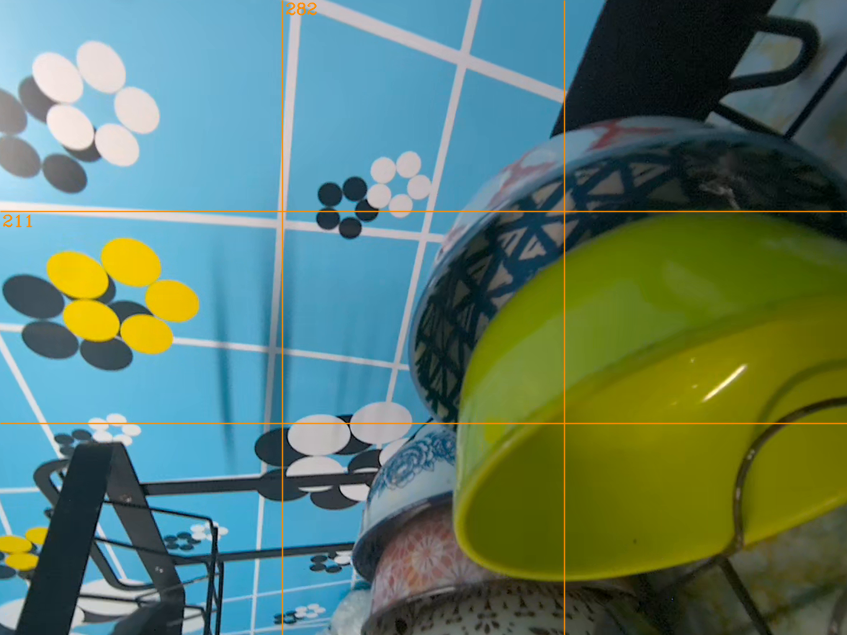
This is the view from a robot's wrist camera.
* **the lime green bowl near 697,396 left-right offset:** 0.101 m right
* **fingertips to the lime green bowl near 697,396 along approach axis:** 0.066 m
